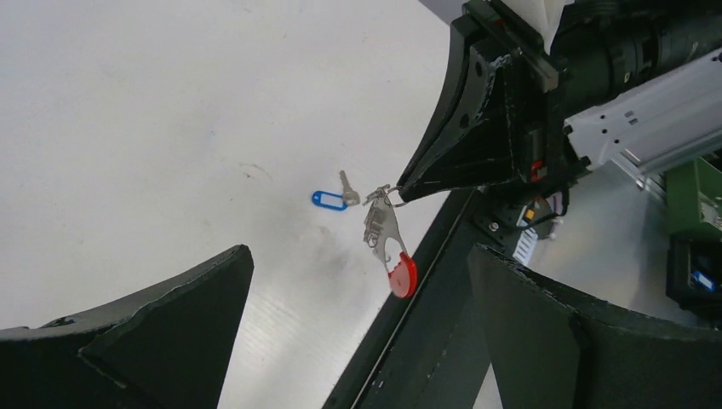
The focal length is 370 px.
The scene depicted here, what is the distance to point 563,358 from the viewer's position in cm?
8.0

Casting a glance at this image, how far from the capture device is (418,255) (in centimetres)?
50.7

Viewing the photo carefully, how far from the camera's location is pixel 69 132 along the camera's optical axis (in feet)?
1.336

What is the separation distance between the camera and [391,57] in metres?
0.626

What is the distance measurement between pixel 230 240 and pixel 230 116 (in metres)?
0.169

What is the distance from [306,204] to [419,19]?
17.53 inches

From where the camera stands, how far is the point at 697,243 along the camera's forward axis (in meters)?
0.676

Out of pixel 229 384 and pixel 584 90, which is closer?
pixel 584 90

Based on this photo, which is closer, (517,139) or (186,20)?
(517,139)

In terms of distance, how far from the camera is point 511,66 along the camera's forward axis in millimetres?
182

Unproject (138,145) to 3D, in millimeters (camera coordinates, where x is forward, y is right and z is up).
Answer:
(428, -266, 73)

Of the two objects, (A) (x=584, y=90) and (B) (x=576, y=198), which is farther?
(B) (x=576, y=198)

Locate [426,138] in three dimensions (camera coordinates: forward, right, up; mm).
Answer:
(249, 41, 47)

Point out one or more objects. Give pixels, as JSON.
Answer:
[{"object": "red strip", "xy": [403, 274]}, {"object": "keyring", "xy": [380, 228]}]

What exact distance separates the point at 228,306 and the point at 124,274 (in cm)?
32.6

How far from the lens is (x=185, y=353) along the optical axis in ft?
0.308

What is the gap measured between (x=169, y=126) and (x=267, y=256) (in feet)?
0.663

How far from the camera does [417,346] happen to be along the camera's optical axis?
1.501 feet
